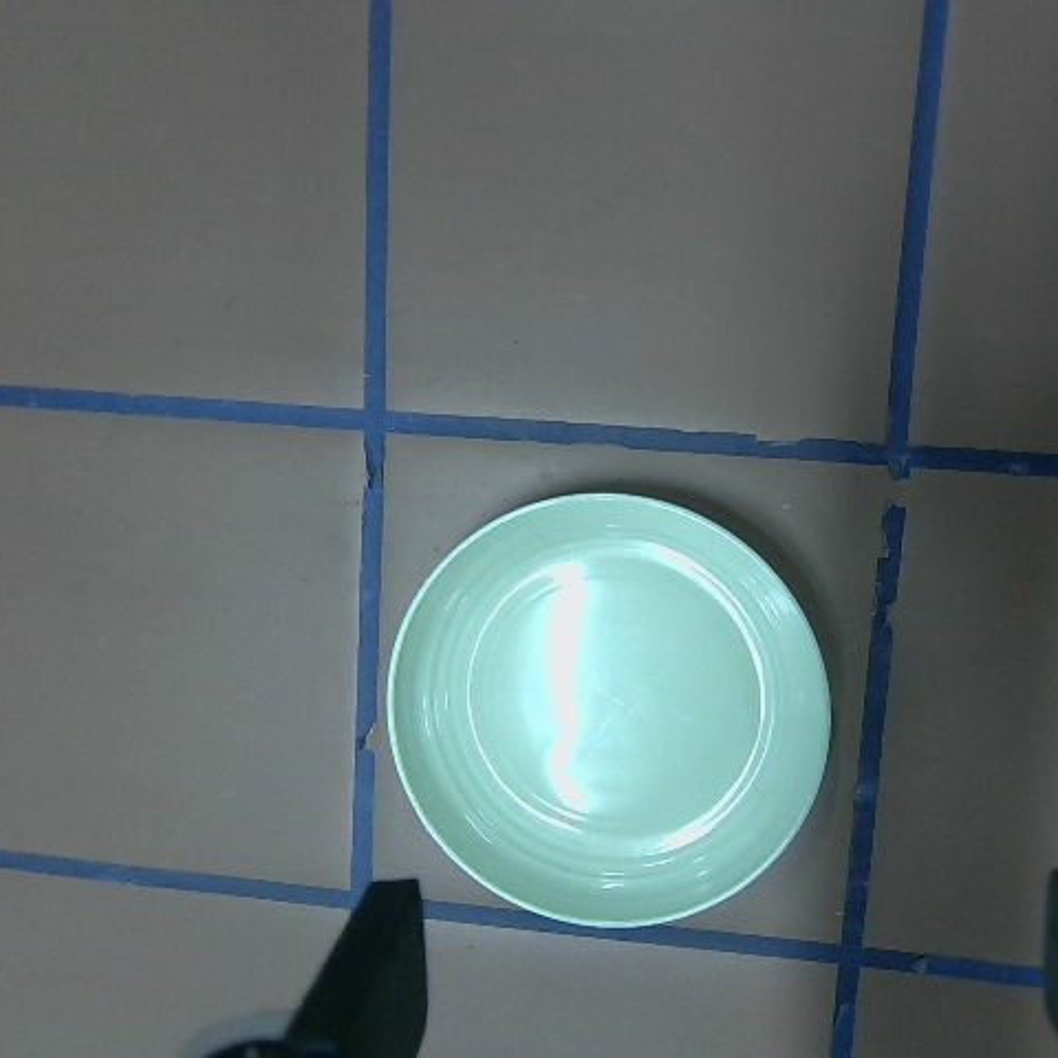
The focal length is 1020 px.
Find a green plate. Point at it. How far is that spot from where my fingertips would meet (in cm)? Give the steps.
Where the fingertips would meet: at (726, 898), depth ≈ 16.0 cm
Green plate: at (611, 706), depth ≈ 48.2 cm
Ahead = object depth - fingertip depth = 48.2 - 16.0 = 32.2 cm
Right of the fingertips ≈ -3.0 cm
Down from the fingertips ≈ 2.6 cm
Total distance = sqrt(ahead^2 + right^2 + down^2) = sqrt(32.2^2 + (-3.0)^2 + 2.6^2) = 32.4 cm
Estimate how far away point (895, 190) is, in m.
0.442
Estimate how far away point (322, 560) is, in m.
0.490
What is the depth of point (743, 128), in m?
0.445
